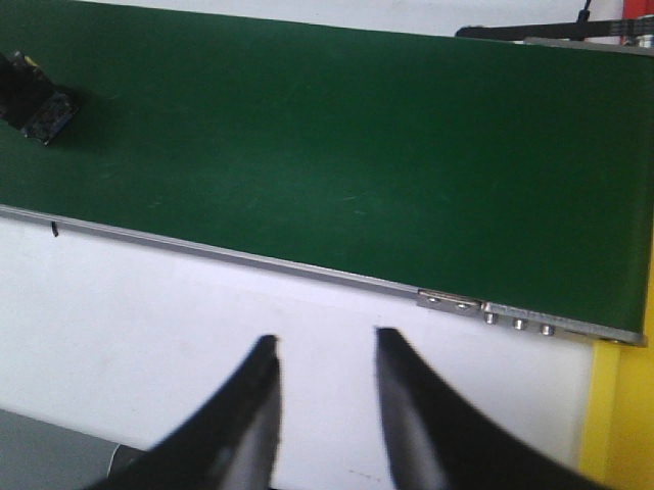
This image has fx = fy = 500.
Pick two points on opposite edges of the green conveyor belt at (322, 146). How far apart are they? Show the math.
Physical span ≈ 14.5 cm
Endpoints: (312, 263), (334, 28)
Apparent span = √((334 - 312)² + (263 - 28)²) = 236 px
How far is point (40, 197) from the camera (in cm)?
31.7
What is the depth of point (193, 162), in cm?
30.6
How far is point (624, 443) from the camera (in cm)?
29.2
